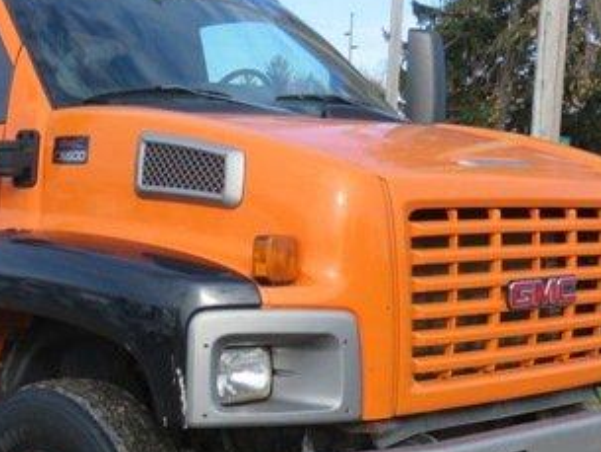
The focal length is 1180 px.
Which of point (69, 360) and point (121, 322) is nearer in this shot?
point (121, 322)

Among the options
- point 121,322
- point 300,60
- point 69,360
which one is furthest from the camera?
point 300,60

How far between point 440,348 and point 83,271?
40.1 inches

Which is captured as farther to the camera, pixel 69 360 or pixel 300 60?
pixel 300 60

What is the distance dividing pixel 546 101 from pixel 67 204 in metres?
6.58

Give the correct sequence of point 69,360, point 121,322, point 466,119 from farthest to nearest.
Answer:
point 466,119 > point 69,360 > point 121,322

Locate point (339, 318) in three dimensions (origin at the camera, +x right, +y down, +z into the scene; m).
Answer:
(0.10, 0.24, 3.08)

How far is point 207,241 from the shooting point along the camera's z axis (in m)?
3.33

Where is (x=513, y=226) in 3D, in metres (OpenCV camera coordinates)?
(0.60, 0.00, 3.46)

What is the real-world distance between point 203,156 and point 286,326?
62 centimetres

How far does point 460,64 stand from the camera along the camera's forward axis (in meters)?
30.8

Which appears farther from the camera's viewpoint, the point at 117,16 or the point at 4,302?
the point at 117,16

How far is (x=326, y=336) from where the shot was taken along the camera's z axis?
10.1 ft

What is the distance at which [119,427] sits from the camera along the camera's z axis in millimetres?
3298

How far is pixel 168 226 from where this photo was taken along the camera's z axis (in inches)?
135

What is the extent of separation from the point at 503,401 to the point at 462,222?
2.06 feet

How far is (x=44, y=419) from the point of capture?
11.3ft

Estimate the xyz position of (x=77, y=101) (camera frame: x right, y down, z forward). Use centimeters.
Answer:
(-73, -41, 381)

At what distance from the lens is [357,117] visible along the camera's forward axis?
4295 millimetres

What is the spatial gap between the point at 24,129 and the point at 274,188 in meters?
1.04

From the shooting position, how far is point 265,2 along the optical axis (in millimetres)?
5033

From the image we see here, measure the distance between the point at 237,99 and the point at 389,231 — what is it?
1.10m

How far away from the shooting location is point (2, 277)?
11.7ft
